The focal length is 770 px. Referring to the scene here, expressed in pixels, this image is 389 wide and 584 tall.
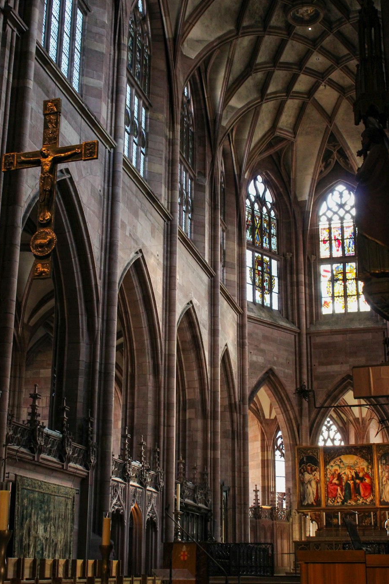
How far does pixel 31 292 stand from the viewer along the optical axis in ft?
77.6

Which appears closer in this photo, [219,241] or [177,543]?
[177,543]

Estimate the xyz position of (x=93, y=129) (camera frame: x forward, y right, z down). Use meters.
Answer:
(16.72, -2.20, -3.51)

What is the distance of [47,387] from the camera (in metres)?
26.5

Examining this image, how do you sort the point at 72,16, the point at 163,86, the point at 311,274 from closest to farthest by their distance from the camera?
the point at 72,16
the point at 163,86
the point at 311,274

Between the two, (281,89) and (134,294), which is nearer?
(134,294)

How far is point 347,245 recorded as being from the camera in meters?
33.4

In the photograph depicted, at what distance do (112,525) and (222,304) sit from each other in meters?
12.0

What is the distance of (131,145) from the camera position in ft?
66.4

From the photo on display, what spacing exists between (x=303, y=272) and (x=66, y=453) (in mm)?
20608

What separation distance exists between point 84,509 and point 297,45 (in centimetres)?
1902

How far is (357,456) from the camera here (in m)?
21.2

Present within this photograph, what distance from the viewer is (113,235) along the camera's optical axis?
55.3 feet

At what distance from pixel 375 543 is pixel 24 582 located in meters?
9.61

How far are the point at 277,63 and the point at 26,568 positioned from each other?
2183cm

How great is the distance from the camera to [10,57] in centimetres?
1304

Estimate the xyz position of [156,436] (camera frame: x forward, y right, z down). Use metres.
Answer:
(19.46, -0.96, 3.66)

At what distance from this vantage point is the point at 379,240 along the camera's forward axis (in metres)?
11.4

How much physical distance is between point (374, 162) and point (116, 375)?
22923 mm

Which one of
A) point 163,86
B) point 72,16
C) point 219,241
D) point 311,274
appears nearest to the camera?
point 72,16

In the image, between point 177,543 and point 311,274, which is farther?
point 311,274

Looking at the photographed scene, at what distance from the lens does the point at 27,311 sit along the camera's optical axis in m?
24.6

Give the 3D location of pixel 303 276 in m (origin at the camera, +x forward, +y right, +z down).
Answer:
(32.90, 4.64, -0.67)
